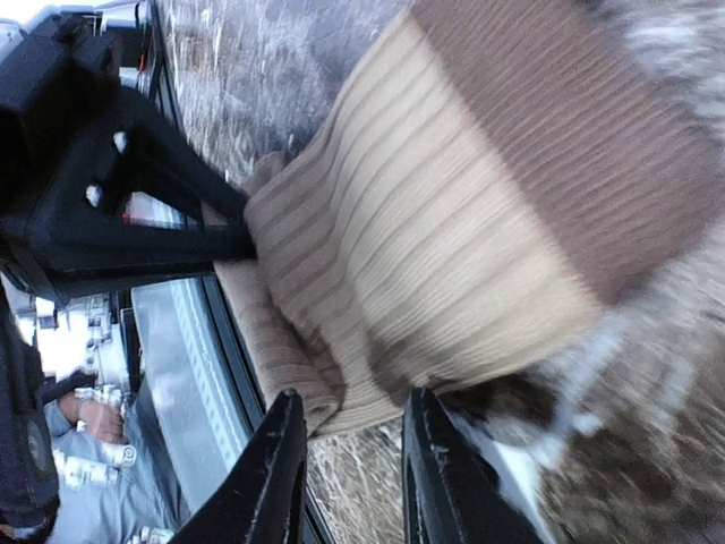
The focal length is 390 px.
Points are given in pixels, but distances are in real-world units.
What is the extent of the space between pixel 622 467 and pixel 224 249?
0.403ft

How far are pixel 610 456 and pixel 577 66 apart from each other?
7.3 cm

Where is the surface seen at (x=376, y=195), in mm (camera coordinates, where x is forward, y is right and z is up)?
(92, 6, 19)

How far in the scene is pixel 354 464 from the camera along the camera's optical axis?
0.418ft

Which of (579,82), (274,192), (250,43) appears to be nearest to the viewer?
(579,82)

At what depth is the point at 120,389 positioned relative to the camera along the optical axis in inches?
34.12

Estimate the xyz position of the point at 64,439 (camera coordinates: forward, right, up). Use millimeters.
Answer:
(781, -772, -446)

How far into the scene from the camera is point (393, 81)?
3.41 inches

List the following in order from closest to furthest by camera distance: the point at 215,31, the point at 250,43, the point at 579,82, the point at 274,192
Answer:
the point at 579,82 → the point at 274,192 → the point at 250,43 → the point at 215,31

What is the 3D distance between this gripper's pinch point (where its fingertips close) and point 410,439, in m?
0.013

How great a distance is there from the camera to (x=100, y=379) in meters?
0.877

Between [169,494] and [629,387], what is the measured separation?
1.025 meters

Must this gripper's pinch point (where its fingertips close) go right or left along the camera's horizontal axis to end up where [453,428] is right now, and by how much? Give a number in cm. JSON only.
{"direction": "right", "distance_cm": 1.7}

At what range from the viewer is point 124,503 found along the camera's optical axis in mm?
744

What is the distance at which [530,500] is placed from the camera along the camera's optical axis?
72mm

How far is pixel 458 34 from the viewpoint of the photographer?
0.236ft

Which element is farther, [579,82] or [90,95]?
[90,95]

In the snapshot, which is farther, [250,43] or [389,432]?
[250,43]

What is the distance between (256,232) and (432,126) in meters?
0.070

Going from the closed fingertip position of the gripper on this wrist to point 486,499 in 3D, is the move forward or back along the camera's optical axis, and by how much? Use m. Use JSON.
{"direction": "back", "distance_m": 0.036}

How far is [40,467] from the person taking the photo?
0.082 m

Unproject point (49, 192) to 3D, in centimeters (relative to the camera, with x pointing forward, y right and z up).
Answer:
(8.3, -8.3, 2.2)

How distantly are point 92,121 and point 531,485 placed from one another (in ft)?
0.510

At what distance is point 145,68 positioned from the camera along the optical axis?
0.381 meters

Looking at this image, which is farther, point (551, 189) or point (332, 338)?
point (332, 338)

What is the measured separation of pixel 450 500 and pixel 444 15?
3.73 inches

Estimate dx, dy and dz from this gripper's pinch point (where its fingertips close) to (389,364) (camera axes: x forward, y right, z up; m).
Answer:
(0.017, 0.009, 0.007)
